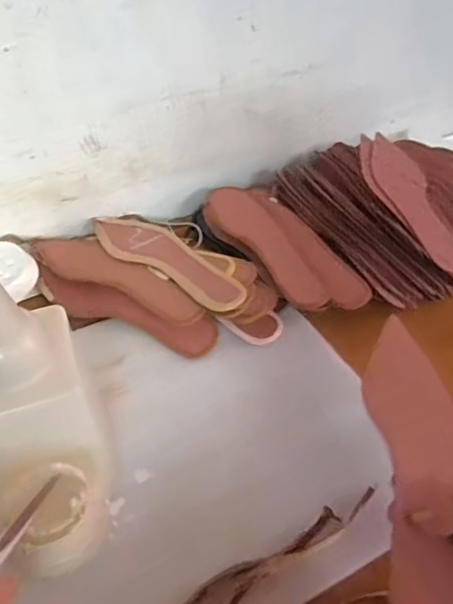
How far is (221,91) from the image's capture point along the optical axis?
2.315ft

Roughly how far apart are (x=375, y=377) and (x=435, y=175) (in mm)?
409

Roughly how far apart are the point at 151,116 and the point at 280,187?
20.0 centimetres

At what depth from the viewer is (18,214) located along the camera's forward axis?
661 mm

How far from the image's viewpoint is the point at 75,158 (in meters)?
0.66

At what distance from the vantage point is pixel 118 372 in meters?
0.56

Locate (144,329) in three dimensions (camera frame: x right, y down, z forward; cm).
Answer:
(-9.4, 3.1, 59.8)

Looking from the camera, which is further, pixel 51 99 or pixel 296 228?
pixel 296 228

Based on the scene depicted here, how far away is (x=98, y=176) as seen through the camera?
68.4 centimetres

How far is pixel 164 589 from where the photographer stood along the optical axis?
1.484 ft

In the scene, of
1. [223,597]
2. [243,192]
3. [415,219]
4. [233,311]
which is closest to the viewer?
[223,597]

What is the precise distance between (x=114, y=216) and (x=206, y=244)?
13.4 centimetres

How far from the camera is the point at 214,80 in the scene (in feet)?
2.27

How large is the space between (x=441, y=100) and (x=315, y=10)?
1.311ft

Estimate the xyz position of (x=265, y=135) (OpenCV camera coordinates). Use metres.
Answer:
(0.060, -0.252, 0.779)

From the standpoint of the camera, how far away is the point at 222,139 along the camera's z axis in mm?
748

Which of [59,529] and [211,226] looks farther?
[211,226]

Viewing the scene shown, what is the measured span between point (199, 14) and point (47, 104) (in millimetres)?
215

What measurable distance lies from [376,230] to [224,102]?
0.28 meters

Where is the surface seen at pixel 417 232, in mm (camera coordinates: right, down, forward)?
(238, -87, 638)

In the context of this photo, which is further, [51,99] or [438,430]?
[51,99]

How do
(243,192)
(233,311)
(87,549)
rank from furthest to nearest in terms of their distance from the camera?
(243,192) → (233,311) → (87,549)

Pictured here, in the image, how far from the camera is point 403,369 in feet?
1.42
